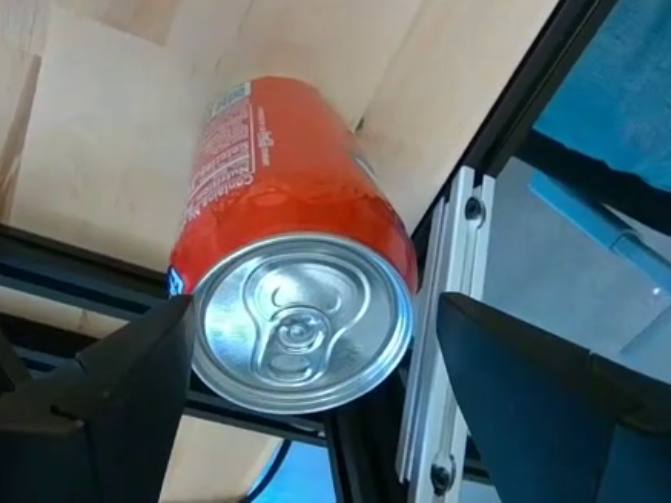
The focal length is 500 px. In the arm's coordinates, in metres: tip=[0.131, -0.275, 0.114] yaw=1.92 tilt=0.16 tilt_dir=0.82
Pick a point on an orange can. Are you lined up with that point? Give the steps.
Orange can: pixel (287, 181)
Spot straight below the gripper: (319, 309)
Gap right in the image ≈ -0.006 m
Gap up in the image ≈ 0.025 m
Image right, in the arm's axes = (cos(yaw), sin(yaw)) = (cos(1.92), sin(1.92)) = (-0.342, 0.940)
Image up, in the arm's axes = (-sin(yaw), cos(yaw)) = (-0.940, -0.342)
Move = gap right × image right + gap up × image up = -0.006 × (-0.342, 0.940) + 0.025 × (-0.940, -0.342) = (-0.021, -0.014) m
New position = tip + move = (0.131, -0.275) + (-0.021, -0.014) = (0.110, -0.289) m
Length of the move = √((-0.021)² + (-0.014)²) = 0.025 m
Lined up (within 0.02 m)? 0.025 ≥ 0.02, so no
